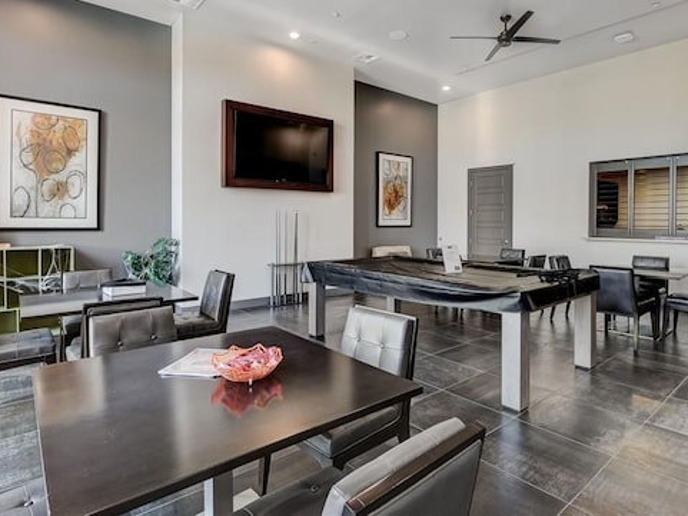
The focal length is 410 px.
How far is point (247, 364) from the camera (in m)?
1.613
